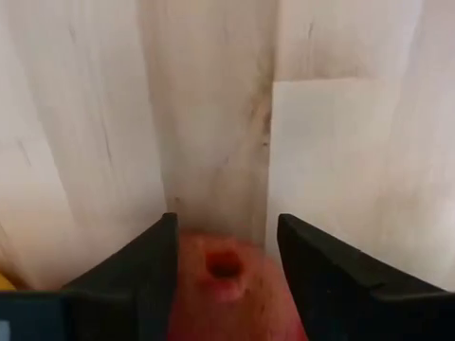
- I want to know how far the red fruit at (234, 303) is from the camera. [inches]
- 5.5 inches
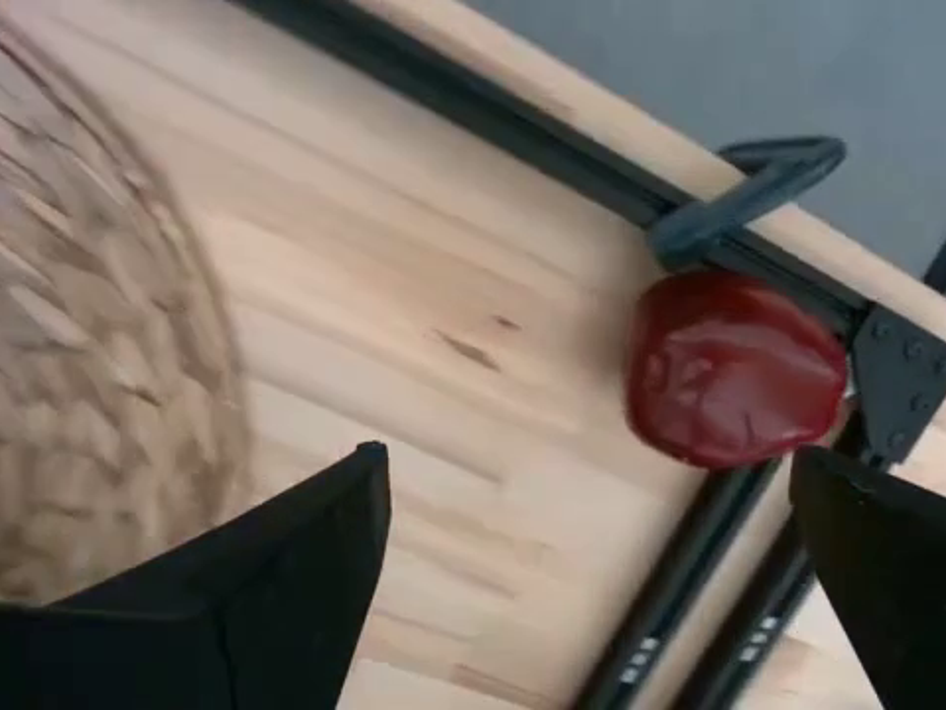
- I want to know how far the red pepper at (736, 365) is from the camera. [inches]
- 9.3 inches
